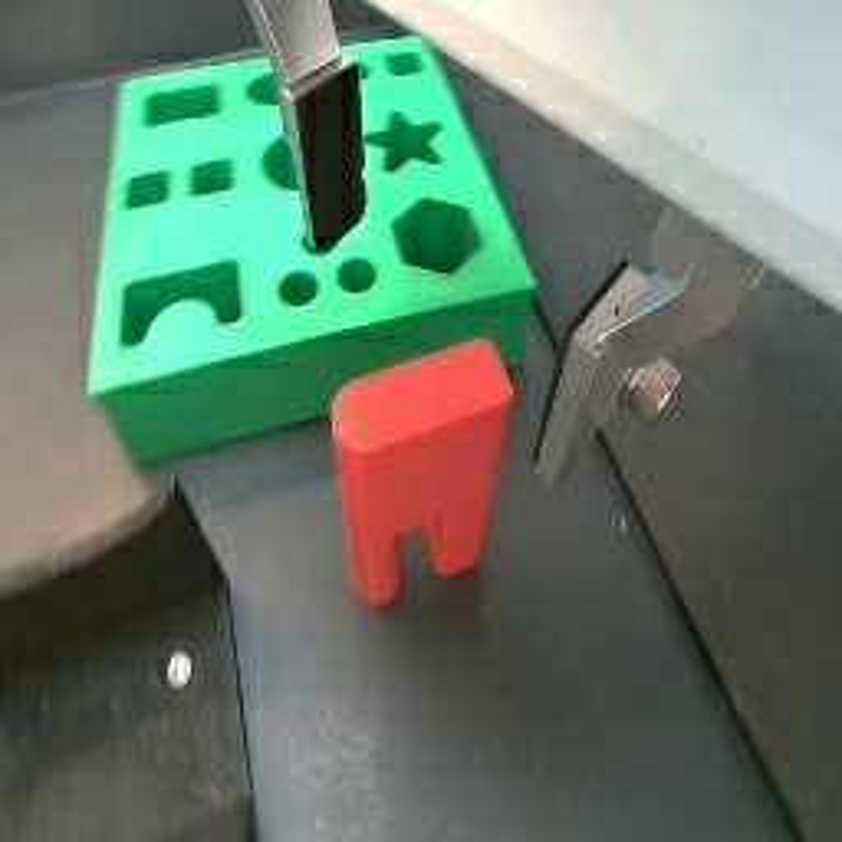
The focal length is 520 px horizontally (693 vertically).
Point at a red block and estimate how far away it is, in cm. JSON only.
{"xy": [419, 442], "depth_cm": 17.4}
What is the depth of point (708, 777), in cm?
21.5
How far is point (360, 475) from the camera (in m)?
0.176
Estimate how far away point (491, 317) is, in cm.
28.3
